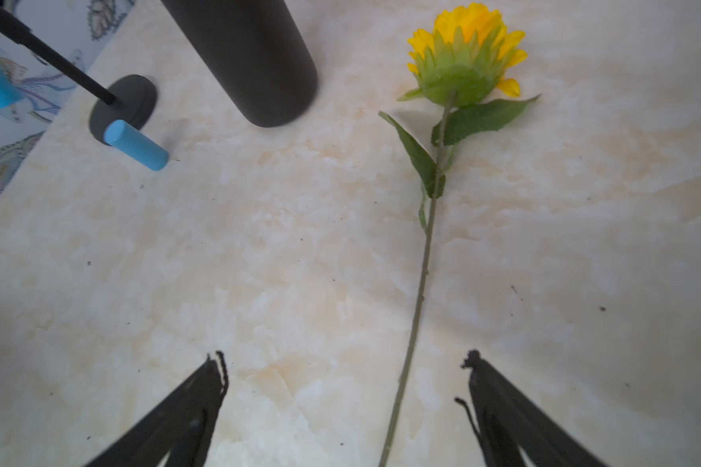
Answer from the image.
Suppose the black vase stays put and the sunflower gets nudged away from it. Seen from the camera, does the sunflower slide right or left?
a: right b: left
a
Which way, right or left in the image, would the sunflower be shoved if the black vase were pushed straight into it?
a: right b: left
a
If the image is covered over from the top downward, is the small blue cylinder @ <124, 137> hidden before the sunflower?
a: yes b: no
b
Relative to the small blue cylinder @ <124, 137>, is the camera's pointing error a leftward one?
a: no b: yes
a
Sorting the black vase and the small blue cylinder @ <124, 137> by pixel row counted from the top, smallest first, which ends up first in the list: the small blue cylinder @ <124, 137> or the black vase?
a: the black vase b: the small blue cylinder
a
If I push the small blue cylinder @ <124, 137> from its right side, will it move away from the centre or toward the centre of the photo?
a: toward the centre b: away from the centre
b
